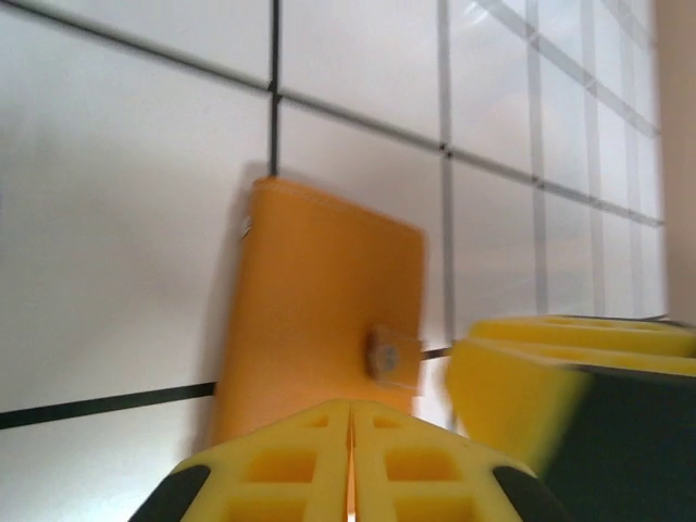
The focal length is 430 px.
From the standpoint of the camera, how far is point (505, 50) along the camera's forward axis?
261mm

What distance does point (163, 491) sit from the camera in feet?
0.192

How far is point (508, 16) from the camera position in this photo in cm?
26.6

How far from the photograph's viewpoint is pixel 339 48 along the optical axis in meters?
0.173

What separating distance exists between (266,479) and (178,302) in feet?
0.227

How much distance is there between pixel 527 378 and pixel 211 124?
11.6cm

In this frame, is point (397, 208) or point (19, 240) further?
point (397, 208)

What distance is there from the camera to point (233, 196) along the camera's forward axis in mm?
140

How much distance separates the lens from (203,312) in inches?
5.18

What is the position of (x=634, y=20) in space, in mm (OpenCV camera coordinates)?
(300, -253, 443)

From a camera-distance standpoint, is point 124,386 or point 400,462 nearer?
point 400,462

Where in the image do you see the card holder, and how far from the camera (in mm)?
(315, 315), 140 mm

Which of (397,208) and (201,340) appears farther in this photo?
(397,208)

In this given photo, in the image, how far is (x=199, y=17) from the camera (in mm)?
135

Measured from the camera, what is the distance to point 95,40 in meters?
0.115

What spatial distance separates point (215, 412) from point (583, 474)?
9.5 cm

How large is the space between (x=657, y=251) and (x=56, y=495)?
542 mm

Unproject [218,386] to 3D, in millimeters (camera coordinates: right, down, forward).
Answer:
(-38, 37, 128)
